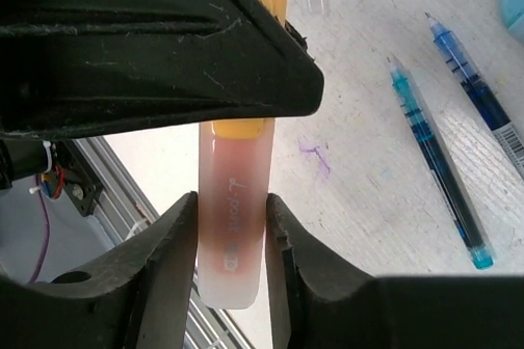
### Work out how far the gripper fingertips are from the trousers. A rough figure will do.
I don't see the trousers anywhere in the frame.

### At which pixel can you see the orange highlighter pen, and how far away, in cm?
(232, 244), 14 centimeters

